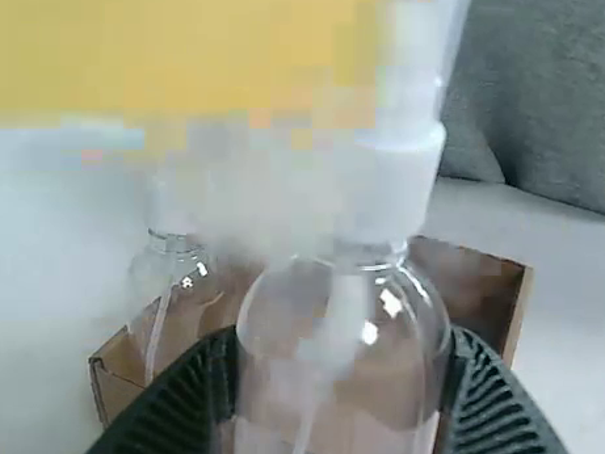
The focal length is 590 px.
[request] Work out how far the surface at <323, 395> is from the camera's viewpoint.
[reply] 11.6 centimetres
[request] Of the two, the surface at <503, 307> and the surface at <43, 213>, which one is farther back?
[reply] the surface at <43, 213>
[request] Which one is more distant from the lens: the surface at <584, 24> or the surface at <576, 126>?
[reply] the surface at <576, 126>
[request] Can you tell how far the surface at <273, 406> is from the camera?
[reply] 12.1 centimetres
[request] Give me the depth of the surface at <534, 343>.
[reply] 33.8 centimetres
[request] Between the surface at <584, 24> and the surface at <43, 213>, how far is it?
[reply] 38.2 centimetres
[request] Estimate, in the real 3D scene, the distance from the surface at <534, 343> to the surface at <323, 395>.
[reply] 26.2 centimetres
